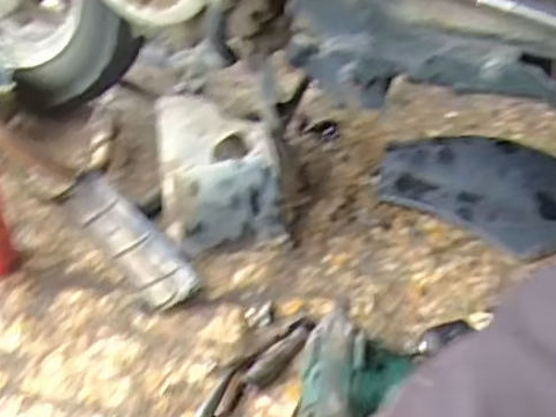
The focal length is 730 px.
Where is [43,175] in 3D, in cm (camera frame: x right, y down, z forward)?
(-26.3, -3.7, 81.9)

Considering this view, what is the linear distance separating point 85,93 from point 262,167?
32.0cm

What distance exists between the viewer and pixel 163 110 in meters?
0.928

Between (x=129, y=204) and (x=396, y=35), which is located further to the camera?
(x=129, y=204)

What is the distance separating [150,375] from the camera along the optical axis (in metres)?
0.694

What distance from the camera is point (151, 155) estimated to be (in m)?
0.921

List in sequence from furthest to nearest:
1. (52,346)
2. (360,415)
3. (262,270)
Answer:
(262,270) → (52,346) → (360,415)

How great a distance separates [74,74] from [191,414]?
508 mm

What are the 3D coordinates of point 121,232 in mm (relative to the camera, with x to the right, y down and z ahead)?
(-177, 27, 824)

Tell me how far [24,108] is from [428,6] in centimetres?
67.8

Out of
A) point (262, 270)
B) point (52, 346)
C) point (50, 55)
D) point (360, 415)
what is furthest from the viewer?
point (50, 55)

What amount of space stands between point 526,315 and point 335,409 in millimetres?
356

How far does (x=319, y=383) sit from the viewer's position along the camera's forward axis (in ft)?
2.018

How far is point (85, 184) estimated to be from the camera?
0.844 meters

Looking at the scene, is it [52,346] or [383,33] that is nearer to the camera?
[383,33]

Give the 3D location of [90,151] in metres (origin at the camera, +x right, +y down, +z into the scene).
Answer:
(-0.238, -0.073, 0.928)

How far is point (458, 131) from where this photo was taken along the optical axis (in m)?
1.061

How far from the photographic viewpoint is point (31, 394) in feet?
2.196

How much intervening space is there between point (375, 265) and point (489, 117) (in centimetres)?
37.0

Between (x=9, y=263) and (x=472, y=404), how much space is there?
25.32 inches

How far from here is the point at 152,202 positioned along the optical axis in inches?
32.73

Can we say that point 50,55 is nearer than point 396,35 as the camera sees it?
No

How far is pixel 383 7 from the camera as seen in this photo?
611 mm
